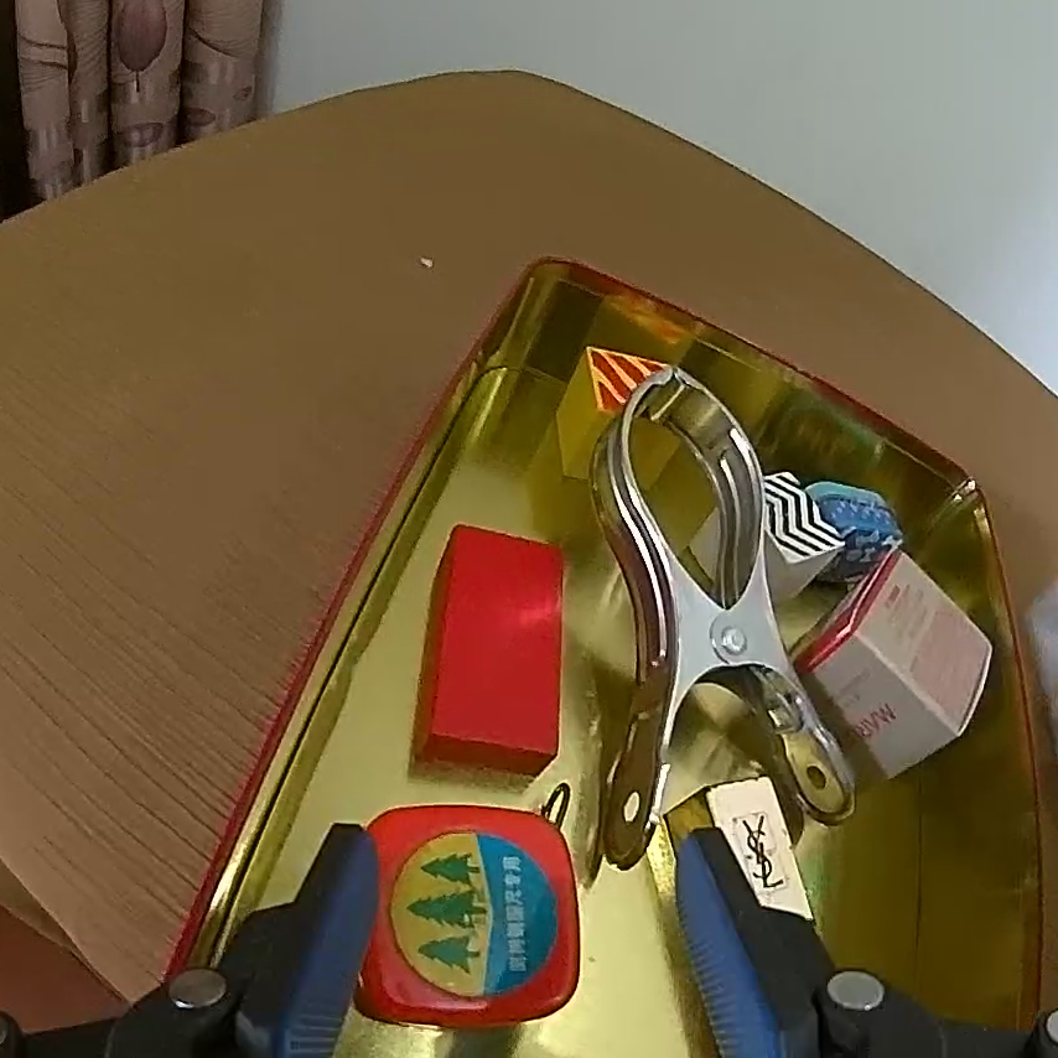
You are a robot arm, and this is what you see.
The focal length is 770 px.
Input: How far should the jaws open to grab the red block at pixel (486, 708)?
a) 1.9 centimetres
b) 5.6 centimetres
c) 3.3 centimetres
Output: c) 3.3 centimetres
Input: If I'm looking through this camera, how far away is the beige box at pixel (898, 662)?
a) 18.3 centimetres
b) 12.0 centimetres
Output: a) 18.3 centimetres
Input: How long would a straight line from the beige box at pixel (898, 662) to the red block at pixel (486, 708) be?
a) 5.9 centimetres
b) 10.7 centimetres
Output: b) 10.7 centimetres
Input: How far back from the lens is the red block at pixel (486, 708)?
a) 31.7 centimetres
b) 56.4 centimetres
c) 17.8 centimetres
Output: c) 17.8 centimetres
